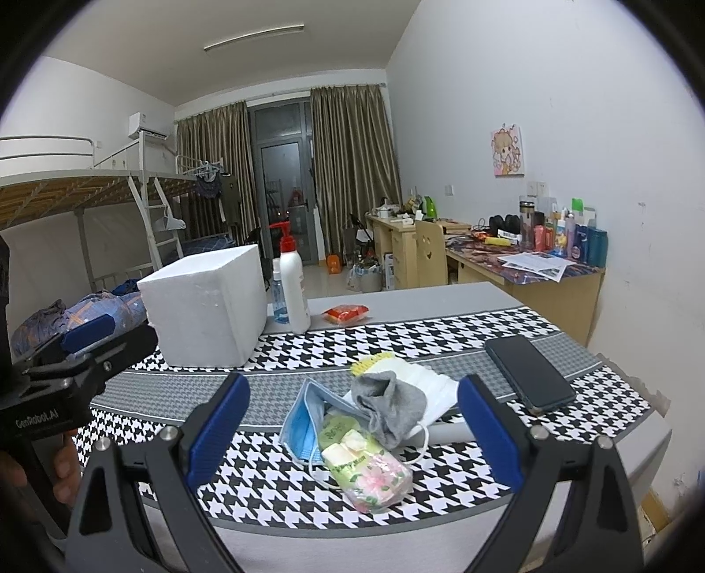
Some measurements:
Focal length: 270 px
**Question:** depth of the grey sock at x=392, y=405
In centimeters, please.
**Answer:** about 22.8 centimeters

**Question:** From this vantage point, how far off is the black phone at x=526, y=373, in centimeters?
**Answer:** about 28.9 centimeters

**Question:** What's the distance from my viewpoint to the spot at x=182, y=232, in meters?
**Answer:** about 3.552 meters

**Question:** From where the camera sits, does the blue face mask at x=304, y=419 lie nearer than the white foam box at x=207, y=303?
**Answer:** yes

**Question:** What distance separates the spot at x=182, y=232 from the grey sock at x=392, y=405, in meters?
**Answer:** about 4.456 meters

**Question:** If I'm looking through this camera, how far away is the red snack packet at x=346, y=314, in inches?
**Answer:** about 19.3 inches

